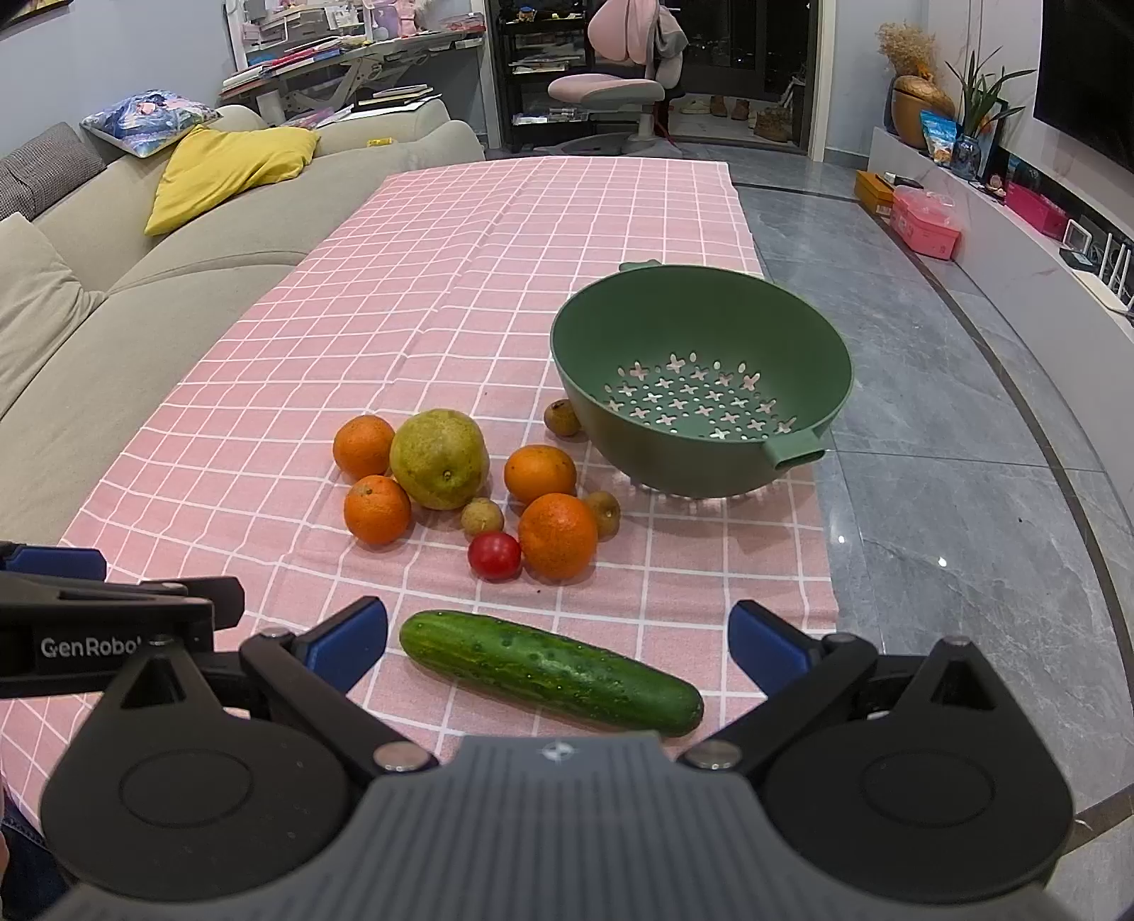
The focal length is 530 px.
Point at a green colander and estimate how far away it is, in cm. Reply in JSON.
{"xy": [706, 382], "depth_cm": 41.2}
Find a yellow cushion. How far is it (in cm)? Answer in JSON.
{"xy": [210, 164], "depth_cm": 96.7}
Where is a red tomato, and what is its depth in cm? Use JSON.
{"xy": [494, 551], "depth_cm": 29.7}
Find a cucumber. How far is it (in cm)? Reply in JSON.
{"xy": [537, 667], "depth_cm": 23.4}
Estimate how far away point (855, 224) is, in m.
1.62
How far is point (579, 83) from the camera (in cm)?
171.6
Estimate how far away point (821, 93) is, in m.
1.97
